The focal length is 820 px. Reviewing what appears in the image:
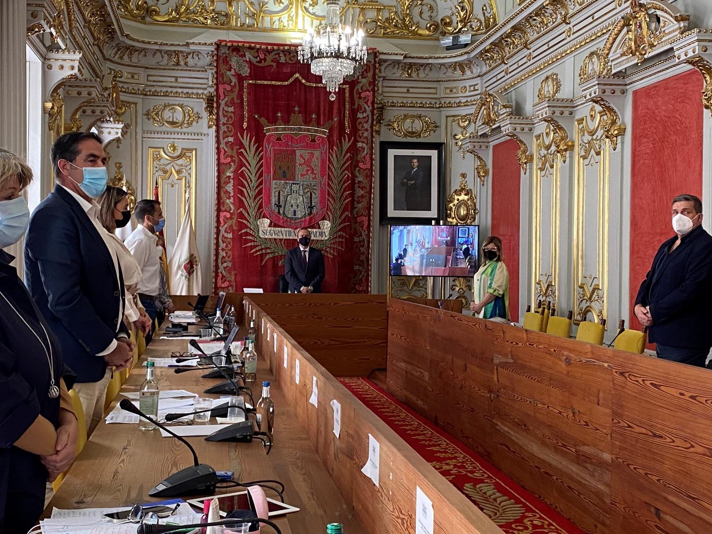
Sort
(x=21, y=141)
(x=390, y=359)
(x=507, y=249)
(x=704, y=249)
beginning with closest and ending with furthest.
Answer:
(x=704, y=249) < (x=21, y=141) < (x=390, y=359) < (x=507, y=249)

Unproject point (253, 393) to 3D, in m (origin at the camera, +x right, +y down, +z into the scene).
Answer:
(-0.45, 0.55, 3.58)

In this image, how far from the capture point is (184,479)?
2007 mm

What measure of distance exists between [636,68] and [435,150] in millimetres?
4908

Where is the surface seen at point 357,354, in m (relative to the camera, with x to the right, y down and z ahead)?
(0.01, 0.87, 8.11)

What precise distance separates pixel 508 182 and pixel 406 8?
121 inches

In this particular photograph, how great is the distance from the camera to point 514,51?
1020 centimetres

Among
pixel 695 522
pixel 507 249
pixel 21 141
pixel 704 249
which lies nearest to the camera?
pixel 695 522

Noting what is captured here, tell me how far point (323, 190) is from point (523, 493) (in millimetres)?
7994

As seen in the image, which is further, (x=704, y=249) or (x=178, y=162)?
(x=178, y=162)

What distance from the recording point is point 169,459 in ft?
7.84

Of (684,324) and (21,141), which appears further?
(21,141)

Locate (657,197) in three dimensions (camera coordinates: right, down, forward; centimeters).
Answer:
(253, -58, 694)

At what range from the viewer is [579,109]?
842 cm

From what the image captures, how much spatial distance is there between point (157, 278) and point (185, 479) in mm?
4871

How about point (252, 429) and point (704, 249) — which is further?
point (704, 249)

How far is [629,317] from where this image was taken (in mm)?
7265

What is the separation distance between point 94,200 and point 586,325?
331 cm

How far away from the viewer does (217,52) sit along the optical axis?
35.9 feet

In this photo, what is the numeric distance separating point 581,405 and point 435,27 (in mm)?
9289

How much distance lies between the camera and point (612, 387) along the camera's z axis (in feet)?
10.2

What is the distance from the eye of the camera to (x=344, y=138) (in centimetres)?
1144

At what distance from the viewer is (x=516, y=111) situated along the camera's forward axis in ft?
33.5
